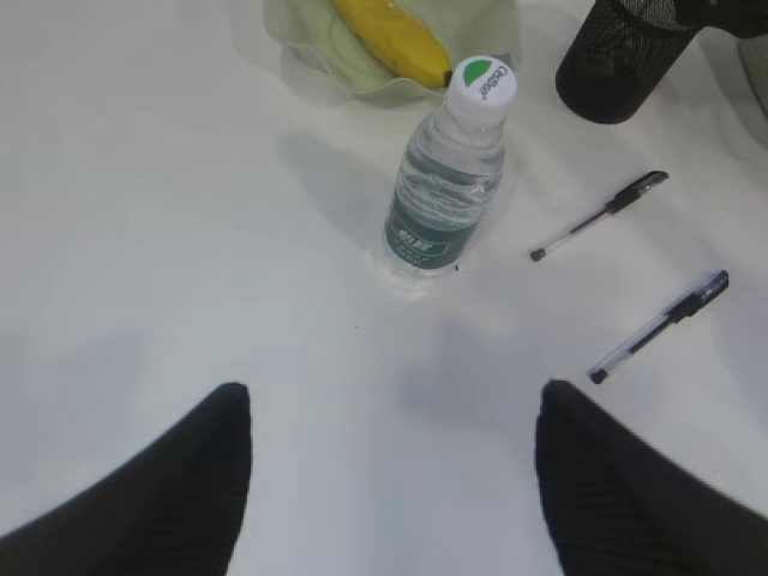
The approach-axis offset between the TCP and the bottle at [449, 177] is 0.218 meters.
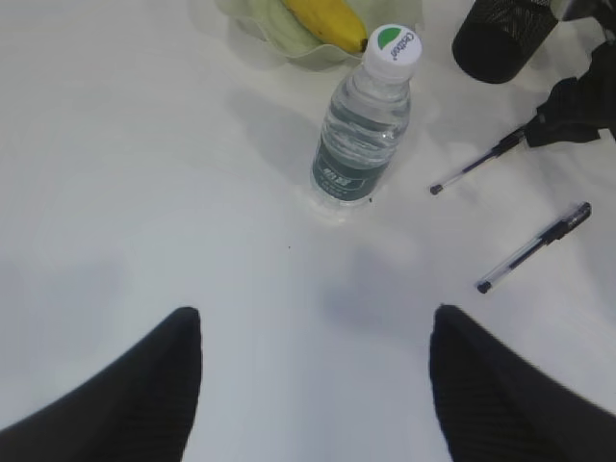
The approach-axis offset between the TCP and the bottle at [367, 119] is 0.216 meters.
